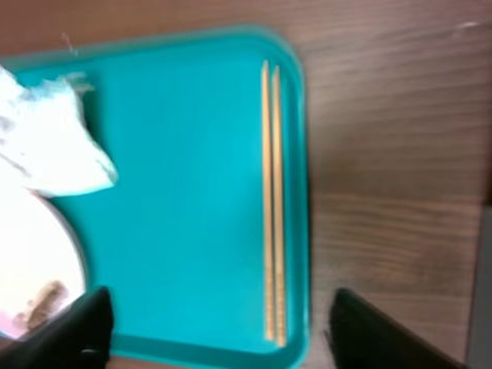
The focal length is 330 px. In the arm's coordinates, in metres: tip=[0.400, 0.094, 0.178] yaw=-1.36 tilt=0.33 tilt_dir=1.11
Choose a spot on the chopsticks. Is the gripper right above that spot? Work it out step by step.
Chopsticks: at (274, 195)
Where the gripper would land: (280, 176)
Offset right in the image ≈ -0.005 m
Offset up in the image ≈ -0.016 m
Image right, in the arm's axes = (cos(yaw), sin(yaw)) = (cos(-1.36), sin(-1.36)) = (0.209, -0.978)
Image up, in the arm's axes = (-sin(yaw), cos(yaw)) = (0.978, 0.209)
Move = offset right * image right + offset up * image up = -0.005 * (0.209, -0.978) + (-0.016) * (0.978, 0.209) = (-0.017, 0.002) m
New position = tip + move = (0.400, 0.094) + (-0.017, 0.002) = (0.383, 0.096) m
Length of the move = sqrt((-0.017)^2 + 0.002^2) = 0.017 m
Lined up (within 0.02 m)? 0.017 < 0.02, so yes
